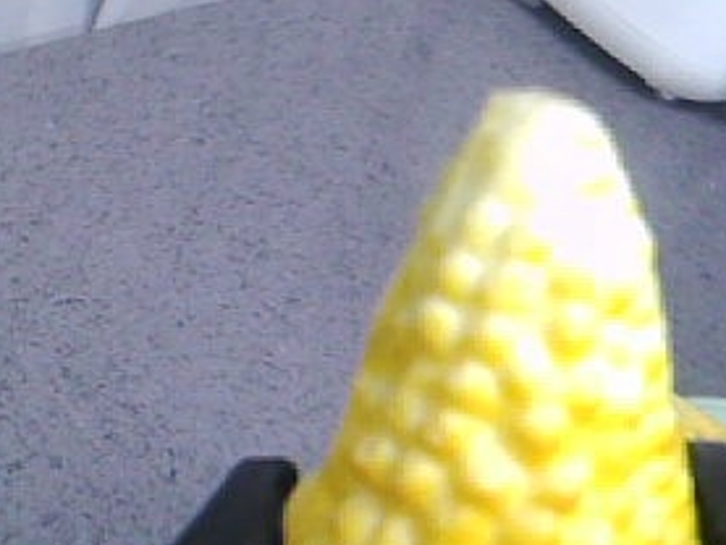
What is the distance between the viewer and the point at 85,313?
0.507 meters

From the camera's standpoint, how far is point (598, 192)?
0.098 meters

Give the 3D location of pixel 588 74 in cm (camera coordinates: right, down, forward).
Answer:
(13.3, -11.8, 75.8)

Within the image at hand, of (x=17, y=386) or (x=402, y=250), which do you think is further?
(x=402, y=250)

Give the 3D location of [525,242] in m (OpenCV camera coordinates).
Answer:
(0.012, -0.002, 0.096)

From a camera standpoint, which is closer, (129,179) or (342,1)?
(129,179)

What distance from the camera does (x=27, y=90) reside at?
0.575 metres

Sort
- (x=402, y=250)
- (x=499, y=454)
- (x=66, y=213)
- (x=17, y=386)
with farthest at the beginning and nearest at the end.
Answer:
(x=402, y=250), (x=66, y=213), (x=17, y=386), (x=499, y=454)

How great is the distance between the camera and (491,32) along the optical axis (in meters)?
0.751

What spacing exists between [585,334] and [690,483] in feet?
0.072

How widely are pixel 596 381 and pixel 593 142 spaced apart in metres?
0.019

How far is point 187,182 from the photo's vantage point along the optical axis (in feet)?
1.885

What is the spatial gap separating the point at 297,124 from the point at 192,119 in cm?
5.3

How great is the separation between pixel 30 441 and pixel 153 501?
0.152ft

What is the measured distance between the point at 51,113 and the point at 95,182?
0.136 ft

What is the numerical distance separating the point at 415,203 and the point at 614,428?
1.731 feet

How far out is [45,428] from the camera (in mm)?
467

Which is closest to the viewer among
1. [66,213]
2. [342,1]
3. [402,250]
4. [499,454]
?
[499,454]

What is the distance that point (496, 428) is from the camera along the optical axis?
9.5cm

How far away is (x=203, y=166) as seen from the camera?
58.5 centimetres

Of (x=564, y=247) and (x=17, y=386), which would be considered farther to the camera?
(x=17, y=386)

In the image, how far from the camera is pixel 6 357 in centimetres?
48.1

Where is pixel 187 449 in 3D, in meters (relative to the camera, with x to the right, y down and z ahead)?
(-0.063, 0.063, 0.483)
